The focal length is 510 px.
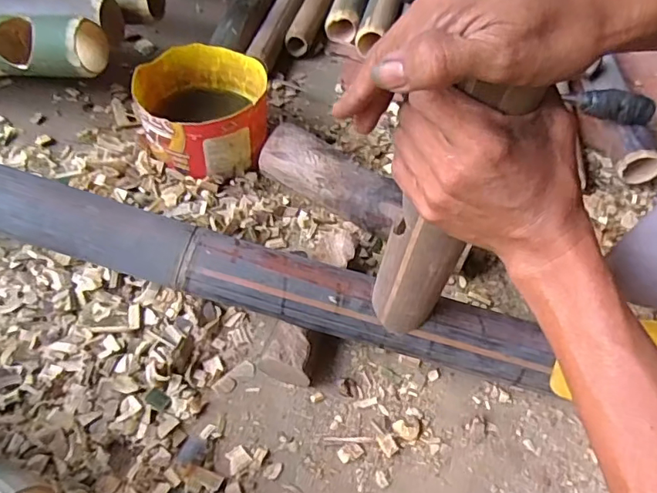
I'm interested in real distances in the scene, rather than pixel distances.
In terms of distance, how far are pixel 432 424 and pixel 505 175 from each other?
290 mm

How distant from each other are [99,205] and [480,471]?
0.411 metres

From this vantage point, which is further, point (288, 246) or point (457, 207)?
point (288, 246)

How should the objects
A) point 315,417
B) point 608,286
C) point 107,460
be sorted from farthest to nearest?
point 315,417
point 107,460
point 608,286

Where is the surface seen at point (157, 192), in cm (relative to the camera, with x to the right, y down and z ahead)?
(-19.6, -6.1, 58.8)

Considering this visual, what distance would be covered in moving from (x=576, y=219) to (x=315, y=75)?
58.0cm

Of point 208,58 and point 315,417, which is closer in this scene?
point 315,417

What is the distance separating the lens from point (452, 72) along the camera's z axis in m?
0.215

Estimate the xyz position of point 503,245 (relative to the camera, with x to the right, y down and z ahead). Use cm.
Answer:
(10.0, -0.1, 29.4)

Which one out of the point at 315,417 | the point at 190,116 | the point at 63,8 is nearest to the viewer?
the point at 315,417

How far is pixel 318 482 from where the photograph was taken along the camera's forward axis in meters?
0.435

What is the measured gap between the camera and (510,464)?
1.503 feet

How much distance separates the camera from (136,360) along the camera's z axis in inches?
18.57

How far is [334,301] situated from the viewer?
0.448 meters

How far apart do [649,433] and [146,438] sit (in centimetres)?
37.1

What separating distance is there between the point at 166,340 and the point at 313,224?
0.209m

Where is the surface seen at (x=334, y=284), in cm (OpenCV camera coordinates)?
(0.5, 3.4, 45.2)

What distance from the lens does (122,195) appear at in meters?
0.582

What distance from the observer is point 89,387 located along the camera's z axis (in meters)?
0.457

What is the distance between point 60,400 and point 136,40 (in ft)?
1.845

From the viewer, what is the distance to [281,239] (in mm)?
579

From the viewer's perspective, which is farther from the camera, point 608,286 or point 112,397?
point 112,397

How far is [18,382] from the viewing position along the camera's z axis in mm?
448
